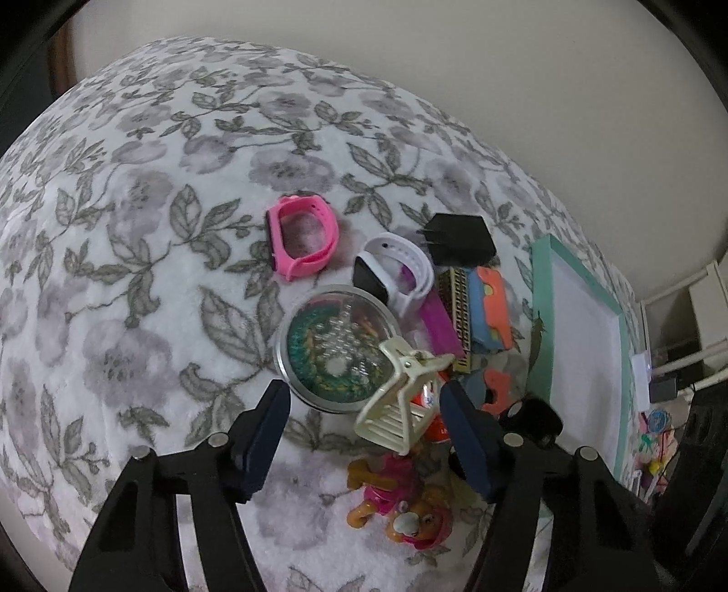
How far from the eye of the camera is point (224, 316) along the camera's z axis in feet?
0.514

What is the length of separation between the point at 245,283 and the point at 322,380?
8.2cm

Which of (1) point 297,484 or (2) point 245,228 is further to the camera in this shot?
(2) point 245,228

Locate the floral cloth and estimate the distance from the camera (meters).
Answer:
[136, 273], 0.142 meters

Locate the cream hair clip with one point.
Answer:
[403, 402]

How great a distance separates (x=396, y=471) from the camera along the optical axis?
0.424ft

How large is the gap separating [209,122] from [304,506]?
33.4 centimetres

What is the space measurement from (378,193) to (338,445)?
7.90 inches

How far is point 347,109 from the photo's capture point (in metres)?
0.266

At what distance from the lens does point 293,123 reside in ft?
0.759

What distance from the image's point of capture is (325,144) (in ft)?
0.763

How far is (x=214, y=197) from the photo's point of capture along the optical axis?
17.9cm

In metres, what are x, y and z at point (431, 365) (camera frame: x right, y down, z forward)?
(0.033, 0.025, 0.129)

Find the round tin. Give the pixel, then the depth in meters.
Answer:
(336, 348), 0.147 meters

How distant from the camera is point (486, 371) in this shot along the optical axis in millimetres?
183

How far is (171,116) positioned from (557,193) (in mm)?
592

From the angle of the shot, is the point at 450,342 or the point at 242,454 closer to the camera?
the point at 242,454

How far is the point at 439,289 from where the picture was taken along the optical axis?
0.701 ft

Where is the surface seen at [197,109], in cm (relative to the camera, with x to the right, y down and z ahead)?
(-17.8, -21.9, 20.2)

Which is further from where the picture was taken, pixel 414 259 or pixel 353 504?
pixel 414 259
